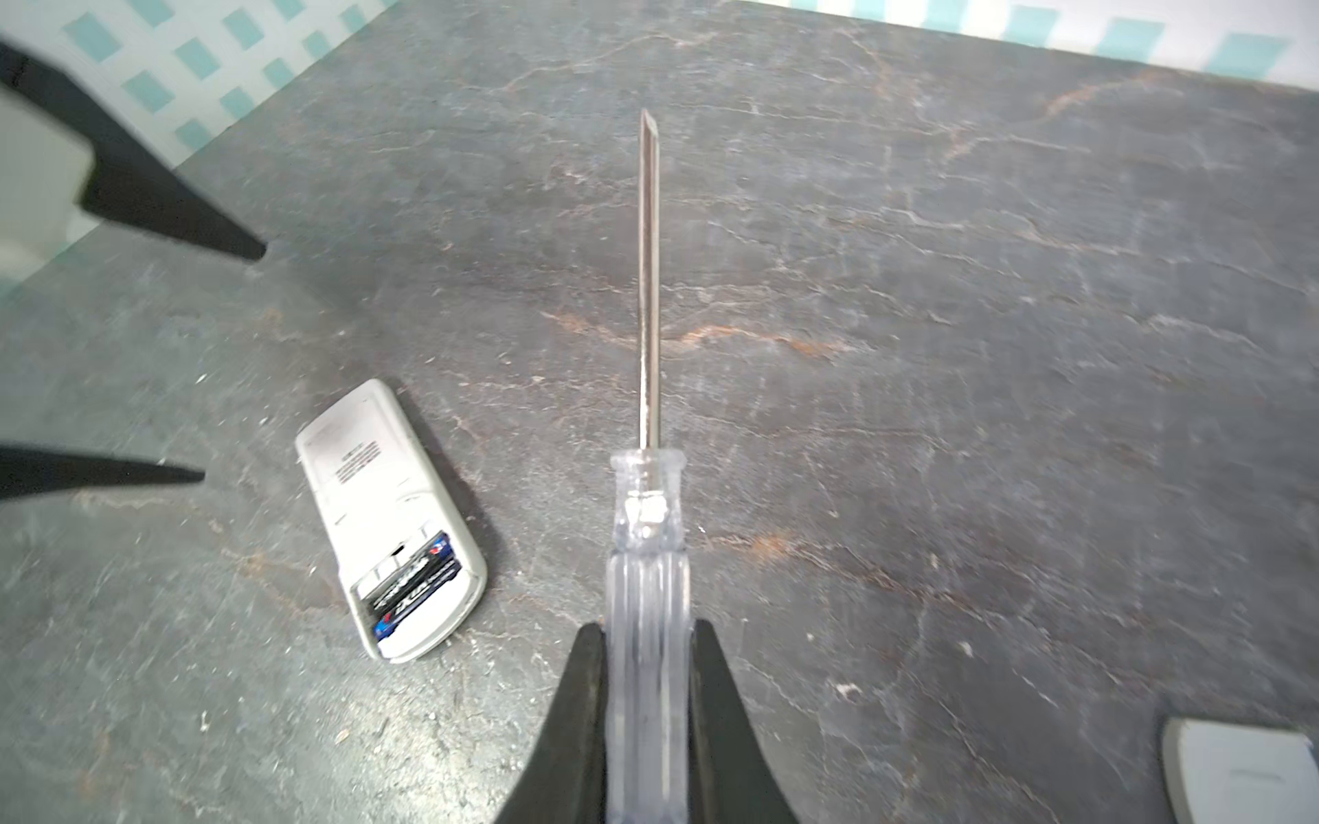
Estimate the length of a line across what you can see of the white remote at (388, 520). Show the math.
Actual size ≈ 5.9 cm
Edges: (333, 548), (446, 492)
Size in pixels = √((446 − 333)² + (548 − 492)²) = 126 px
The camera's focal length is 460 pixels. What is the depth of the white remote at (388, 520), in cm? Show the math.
Distance from the camera = focal length × actual size ÷ size in pixels = 460 × 5.9 ÷ 126 = 21.5 cm
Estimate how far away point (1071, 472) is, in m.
0.195
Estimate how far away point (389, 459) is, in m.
0.244
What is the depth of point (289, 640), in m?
0.226
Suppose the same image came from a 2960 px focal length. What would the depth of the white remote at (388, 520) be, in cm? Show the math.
Distance from the camera = focal length × actual size ÷ size in pixels = 2960 × 5.9 ÷ 126 = 138.6 cm
